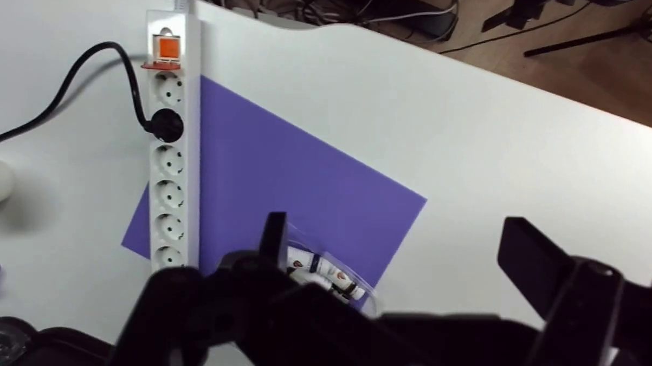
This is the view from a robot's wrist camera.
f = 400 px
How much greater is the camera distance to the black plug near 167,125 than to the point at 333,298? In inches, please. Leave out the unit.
14.3
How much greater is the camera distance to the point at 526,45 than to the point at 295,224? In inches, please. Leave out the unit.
25.2
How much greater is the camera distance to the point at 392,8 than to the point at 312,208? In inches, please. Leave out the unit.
23.9
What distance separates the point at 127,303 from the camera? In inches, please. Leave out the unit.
22.1
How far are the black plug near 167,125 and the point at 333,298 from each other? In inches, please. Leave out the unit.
16.4
